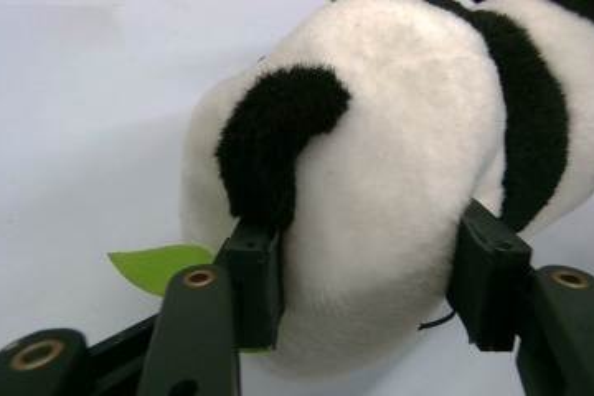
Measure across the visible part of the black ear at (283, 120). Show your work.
Real size ≈ 4.4 cm
Edge pixels: (235, 217), (311, 68)
Size in the image = sqrt((311 - 235)^2 + (217 - 68)^2) = 167 px
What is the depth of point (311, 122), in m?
0.091
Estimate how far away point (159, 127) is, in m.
0.222
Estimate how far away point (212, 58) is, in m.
0.270
